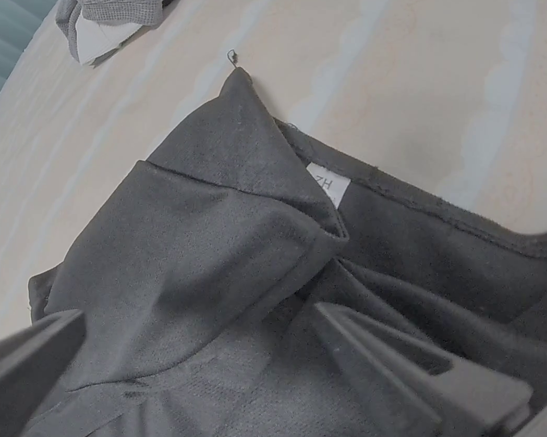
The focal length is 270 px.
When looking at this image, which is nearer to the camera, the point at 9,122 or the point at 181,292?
the point at 181,292

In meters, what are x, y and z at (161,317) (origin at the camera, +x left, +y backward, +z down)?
(0.051, -0.120, 0.049)

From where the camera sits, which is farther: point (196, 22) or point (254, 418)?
point (196, 22)

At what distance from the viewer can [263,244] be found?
0.11 m

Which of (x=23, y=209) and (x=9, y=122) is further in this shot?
(x=9, y=122)

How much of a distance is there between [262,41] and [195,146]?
0.282 ft

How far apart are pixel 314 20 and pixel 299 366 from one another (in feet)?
0.58

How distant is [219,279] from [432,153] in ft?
0.33

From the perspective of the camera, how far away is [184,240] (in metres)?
0.12

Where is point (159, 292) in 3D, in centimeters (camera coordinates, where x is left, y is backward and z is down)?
(5.3, -12.2, 3.7)

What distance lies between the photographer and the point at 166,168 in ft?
0.43

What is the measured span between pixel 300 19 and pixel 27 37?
4.909 feet

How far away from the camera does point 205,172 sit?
0.12 metres

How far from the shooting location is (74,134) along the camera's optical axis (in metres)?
0.22

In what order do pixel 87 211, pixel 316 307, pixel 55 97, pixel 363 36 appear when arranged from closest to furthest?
pixel 316 307
pixel 363 36
pixel 87 211
pixel 55 97

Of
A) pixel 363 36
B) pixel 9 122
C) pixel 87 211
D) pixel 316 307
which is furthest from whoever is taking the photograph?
pixel 9 122

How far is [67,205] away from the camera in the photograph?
194 mm

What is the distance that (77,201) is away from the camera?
188 millimetres

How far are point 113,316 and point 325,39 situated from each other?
0.20m

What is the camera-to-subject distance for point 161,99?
0.572 ft

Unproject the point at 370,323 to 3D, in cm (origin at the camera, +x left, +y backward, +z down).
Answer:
(-3.1, -8.6, 3.3)

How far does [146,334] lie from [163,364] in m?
0.02

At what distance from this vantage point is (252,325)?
113 millimetres
